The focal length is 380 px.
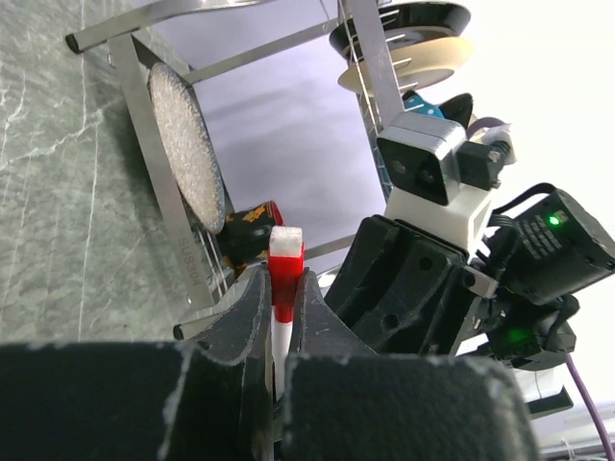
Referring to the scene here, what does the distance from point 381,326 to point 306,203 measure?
68.7cm

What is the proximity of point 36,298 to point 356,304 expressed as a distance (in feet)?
0.933

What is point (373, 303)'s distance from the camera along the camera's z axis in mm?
203

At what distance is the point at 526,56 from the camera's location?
2.699 ft

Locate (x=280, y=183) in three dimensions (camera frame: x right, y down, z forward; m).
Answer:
(-0.060, -0.113, 0.869)

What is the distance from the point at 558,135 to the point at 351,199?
472 millimetres

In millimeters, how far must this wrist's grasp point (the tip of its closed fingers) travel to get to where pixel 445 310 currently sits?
92

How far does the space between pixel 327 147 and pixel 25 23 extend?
57.5 cm

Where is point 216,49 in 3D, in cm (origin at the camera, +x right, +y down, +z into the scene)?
(-20.7, -42.4, 86.4)

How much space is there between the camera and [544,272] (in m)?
0.218

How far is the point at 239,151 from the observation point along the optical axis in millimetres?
887

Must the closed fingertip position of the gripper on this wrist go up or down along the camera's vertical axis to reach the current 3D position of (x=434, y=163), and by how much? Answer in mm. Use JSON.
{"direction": "up", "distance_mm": 51}

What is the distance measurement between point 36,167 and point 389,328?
0.364 m

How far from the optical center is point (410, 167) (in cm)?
19.9

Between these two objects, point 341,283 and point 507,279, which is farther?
point 507,279

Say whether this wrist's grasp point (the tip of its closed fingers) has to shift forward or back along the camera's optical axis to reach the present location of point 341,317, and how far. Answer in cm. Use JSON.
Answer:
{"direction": "forward", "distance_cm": 4.5}

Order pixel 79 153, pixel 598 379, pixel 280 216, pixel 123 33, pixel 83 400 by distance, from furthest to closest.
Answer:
pixel 598 379, pixel 280 216, pixel 123 33, pixel 79 153, pixel 83 400

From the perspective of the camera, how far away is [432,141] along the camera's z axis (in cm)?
18.0

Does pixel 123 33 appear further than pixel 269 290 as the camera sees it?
Yes

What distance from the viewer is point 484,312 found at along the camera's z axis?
0.236m

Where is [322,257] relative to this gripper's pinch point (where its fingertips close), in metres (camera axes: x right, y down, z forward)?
(0.042, 0.038, 0.694)

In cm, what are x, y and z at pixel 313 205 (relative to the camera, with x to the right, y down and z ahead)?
(1.7, -6.3, 85.6)

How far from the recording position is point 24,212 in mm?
331

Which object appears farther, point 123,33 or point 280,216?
point 280,216

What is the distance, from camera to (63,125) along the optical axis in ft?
1.348

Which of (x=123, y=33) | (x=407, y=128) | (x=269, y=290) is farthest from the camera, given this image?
(x=123, y=33)

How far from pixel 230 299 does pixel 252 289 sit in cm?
62.9
